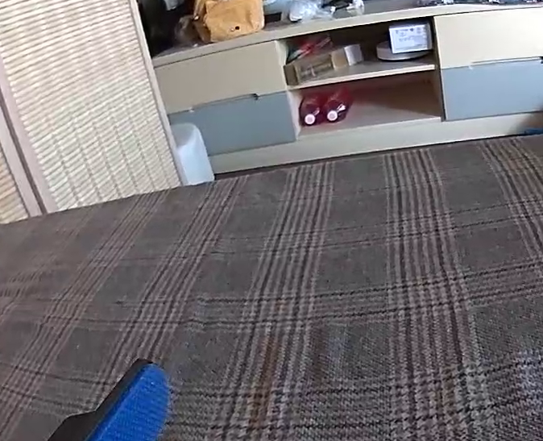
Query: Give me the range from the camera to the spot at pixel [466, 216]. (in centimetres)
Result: 45.2
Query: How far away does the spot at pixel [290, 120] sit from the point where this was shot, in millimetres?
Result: 1673
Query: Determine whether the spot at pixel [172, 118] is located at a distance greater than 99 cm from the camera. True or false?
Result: true
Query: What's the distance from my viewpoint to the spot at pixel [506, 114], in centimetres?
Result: 148.8
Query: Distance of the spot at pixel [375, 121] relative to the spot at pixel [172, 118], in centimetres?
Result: 71.8
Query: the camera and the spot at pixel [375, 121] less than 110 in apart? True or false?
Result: true
